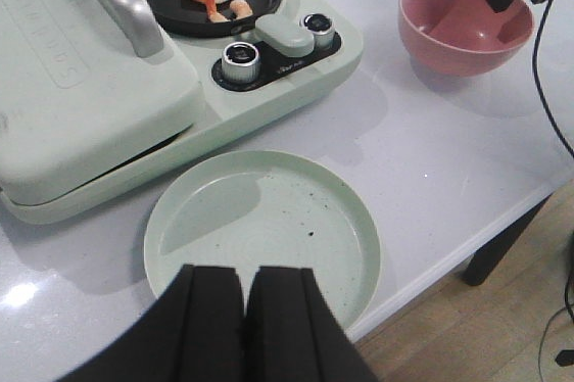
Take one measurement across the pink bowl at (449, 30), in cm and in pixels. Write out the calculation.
Actual size ≈ 13.5 cm
Edges: (398, 24), (532, 24)
Apparent size = 532 − 398 = 134 px
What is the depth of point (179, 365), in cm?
8.0
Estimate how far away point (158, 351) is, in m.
0.080
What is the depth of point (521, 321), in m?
1.254
